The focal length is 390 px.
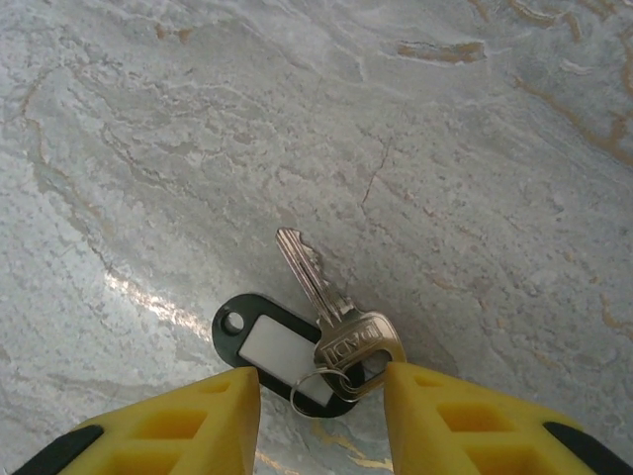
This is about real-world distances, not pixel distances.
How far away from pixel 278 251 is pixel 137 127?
5.9cm

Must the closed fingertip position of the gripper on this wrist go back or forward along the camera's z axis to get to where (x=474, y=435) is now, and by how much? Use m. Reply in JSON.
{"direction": "back", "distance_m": 0.033}

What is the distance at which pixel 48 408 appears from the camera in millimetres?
124

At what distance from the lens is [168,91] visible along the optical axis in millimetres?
119

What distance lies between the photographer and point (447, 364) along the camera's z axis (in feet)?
0.36

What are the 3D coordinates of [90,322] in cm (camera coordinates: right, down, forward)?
(-7.3, 2.7, 12.2)

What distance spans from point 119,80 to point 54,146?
0.099 ft

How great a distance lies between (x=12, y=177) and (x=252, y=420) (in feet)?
0.37

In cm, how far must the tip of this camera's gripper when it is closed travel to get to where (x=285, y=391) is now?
2.5

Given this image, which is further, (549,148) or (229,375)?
(549,148)

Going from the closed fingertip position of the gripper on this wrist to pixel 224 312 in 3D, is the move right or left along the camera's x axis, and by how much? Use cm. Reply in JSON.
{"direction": "left", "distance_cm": 2.9}

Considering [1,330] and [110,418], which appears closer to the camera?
[110,418]

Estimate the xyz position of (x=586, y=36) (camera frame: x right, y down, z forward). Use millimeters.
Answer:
(74, -56, 105)

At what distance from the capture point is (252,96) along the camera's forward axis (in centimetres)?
11.6

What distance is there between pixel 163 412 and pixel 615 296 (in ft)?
0.38

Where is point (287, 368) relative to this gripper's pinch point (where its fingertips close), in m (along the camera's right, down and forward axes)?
(-0.010, 0.004, 0.022)

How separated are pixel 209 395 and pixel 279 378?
0.139 ft

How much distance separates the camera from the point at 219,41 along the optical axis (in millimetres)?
117

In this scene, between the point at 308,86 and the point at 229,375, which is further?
the point at 308,86

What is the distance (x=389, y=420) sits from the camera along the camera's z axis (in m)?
0.09

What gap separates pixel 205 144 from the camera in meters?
0.12

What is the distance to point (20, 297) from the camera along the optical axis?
12.5 centimetres

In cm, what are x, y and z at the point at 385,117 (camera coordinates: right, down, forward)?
(2.0, -3.5, 11.2)

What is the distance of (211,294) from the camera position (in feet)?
0.39

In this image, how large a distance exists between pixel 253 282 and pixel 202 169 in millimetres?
38
